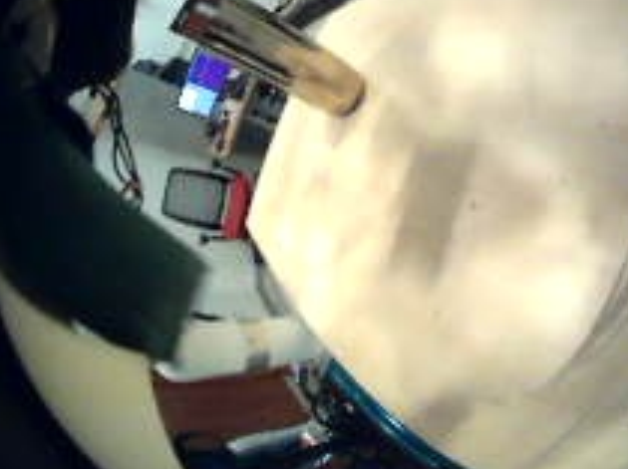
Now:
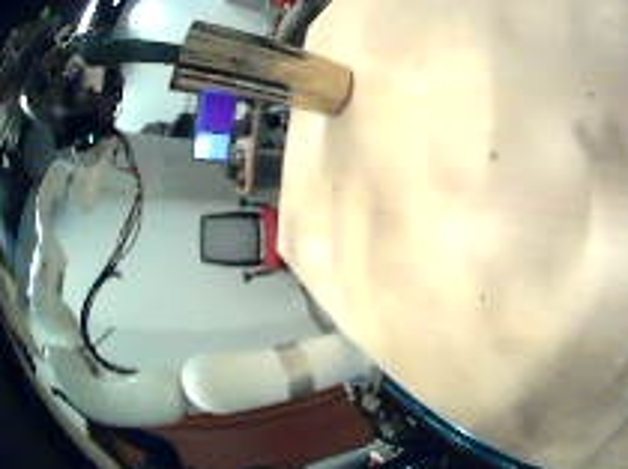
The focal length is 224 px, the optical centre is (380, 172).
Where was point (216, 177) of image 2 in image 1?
[195, 132]
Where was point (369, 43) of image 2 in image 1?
[388, 58]
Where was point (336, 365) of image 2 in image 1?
[290, 347]
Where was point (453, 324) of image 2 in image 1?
[408, 331]
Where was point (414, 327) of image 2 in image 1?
[372, 327]
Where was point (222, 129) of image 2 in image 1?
[212, 85]
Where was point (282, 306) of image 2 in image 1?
[232, 274]
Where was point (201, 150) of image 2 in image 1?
[186, 101]
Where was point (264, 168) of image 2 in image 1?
[244, 134]
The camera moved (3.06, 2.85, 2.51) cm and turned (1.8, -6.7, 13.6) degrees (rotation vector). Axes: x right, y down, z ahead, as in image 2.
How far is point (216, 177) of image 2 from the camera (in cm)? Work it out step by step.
Match in image 1: (195, 132)
Lens distortion: too large to triangulate
Estimated depth: about 202.5 cm
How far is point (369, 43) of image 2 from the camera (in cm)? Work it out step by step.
Match in image 1: (388, 58)
Lens distortion: too large to triangulate
Estimated depth: about 36.0 cm
